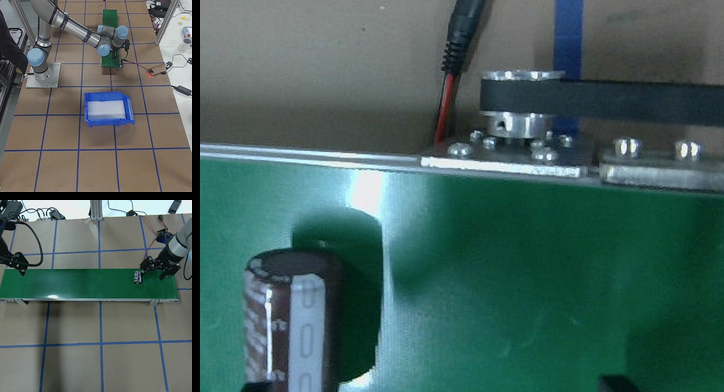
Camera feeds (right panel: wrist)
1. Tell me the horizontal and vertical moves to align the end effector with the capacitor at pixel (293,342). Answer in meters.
The lateral and vertical move bringing the gripper in line with the capacitor at pixel (293,342) is 0.042 metres left and 0.014 metres up.
